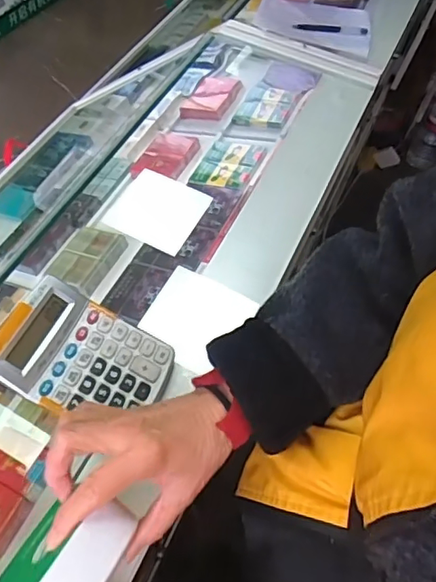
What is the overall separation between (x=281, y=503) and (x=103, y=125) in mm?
807

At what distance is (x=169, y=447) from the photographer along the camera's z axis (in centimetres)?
37.4

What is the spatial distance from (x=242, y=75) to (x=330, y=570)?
78.4 centimetres

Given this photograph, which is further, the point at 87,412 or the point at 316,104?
the point at 316,104

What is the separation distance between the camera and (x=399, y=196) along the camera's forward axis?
39.5 cm

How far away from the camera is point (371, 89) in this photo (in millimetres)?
742

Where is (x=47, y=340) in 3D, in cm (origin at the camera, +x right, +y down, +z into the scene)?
(-15.8, 4.5, 49.3)

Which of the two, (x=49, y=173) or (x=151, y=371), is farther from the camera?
(x=49, y=173)

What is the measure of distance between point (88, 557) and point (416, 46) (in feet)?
4.18

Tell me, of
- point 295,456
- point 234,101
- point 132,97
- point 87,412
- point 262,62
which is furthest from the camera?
point 132,97

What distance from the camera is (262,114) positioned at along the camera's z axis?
0.93 metres

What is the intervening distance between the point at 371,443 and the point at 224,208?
0.56 metres

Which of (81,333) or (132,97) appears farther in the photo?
(132,97)

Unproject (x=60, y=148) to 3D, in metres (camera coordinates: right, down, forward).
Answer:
(-0.310, -0.279, 1.004)

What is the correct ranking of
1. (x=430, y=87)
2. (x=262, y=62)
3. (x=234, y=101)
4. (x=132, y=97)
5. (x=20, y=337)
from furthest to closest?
(x=430, y=87) > (x=132, y=97) > (x=234, y=101) > (x=262, y=62) > (x=20, y=337)

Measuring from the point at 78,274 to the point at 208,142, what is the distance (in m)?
0.35

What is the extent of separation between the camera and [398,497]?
25.9 centimetres

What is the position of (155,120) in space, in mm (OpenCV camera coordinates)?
(-123, -338, 1017)

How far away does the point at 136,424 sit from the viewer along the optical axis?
0.38 m

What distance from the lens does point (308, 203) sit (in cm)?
80.9

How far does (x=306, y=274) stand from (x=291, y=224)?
16.44 inches

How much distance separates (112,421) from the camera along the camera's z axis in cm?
38.6

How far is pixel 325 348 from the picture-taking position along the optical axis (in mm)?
405
